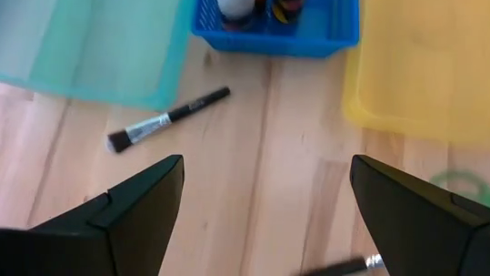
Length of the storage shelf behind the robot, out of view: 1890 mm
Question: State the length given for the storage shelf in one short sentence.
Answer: The storage shelf is 1890 mm long.

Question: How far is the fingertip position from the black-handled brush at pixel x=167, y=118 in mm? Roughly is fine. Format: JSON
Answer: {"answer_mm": 209}

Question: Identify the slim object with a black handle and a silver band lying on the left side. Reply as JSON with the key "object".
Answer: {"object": "makeup brush"}

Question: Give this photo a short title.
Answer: Gripper Over a Wooden Tabletop

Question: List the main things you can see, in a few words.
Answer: Brushes, plastic bins, wooden surface, black gripper fingers

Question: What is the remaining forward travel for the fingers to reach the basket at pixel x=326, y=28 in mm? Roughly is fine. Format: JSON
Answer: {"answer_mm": 242}

